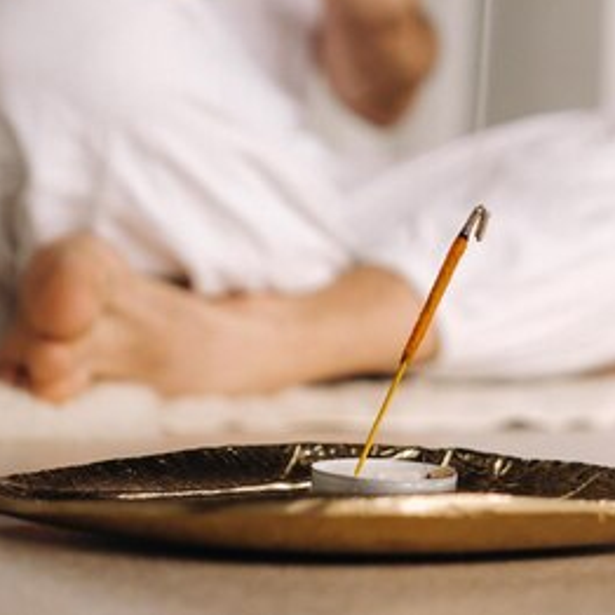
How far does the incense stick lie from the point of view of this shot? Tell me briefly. 0.631 m.
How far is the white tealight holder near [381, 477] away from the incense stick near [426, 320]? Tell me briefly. 0.045 m or so.
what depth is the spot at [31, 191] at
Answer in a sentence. The depth is 0.921 m.
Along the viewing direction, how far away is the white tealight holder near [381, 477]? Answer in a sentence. I'd estimate 0.619 m.
